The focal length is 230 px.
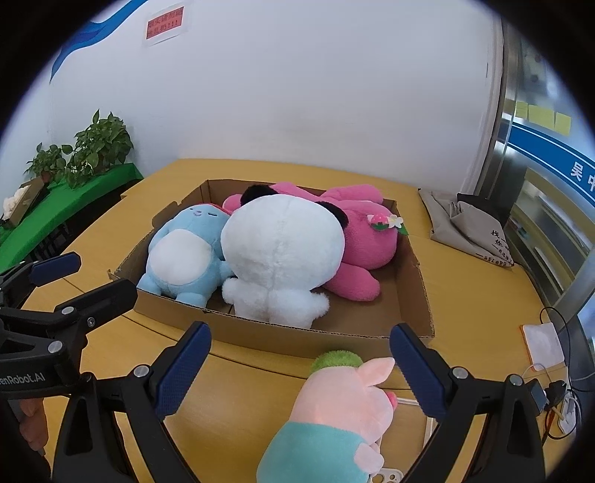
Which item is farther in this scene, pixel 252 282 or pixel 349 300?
pixel 349 300

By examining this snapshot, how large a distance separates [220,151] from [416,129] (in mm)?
824

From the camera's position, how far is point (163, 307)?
0.843 ft

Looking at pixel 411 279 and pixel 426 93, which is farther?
pixel 426 93

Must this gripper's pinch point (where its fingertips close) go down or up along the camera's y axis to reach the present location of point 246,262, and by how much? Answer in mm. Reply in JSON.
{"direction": "up", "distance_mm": 30}

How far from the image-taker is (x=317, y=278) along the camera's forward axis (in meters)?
0.272

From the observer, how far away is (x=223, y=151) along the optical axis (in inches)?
35.27

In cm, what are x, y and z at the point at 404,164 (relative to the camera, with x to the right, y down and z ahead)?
(42.3, -37.4, 79.5)

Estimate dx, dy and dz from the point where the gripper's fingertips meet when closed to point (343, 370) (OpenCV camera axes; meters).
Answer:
(0.044, 0.078, 0.079)

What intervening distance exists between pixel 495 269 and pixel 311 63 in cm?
90.7

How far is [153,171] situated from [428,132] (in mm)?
1335

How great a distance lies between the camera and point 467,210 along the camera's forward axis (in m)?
0.572

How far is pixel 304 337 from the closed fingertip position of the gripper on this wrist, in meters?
0.125

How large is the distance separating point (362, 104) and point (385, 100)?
3.51 inches

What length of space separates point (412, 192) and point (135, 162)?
141.3 centimetres

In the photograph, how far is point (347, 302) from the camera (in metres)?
0.360

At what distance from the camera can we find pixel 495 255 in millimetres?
480

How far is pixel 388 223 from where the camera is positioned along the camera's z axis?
0.324m

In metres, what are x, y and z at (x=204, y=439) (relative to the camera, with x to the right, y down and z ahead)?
(-0.111, 0.214, 0.188)

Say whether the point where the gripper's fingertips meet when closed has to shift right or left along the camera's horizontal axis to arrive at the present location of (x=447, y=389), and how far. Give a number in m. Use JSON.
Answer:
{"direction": "right", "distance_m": 0.051}

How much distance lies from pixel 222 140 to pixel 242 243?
0.820 metres

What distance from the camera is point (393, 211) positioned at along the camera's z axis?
0.469m

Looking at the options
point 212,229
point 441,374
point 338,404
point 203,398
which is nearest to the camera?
point 441,374

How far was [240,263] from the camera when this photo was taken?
26.5 centimetres

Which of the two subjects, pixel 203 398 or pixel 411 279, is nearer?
pixel 203 398

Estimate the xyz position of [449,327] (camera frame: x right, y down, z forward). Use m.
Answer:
(0.267, 0.126, 0.330)

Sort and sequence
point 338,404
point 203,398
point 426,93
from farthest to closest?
point 426,93 → point 203,398 → point 338,404
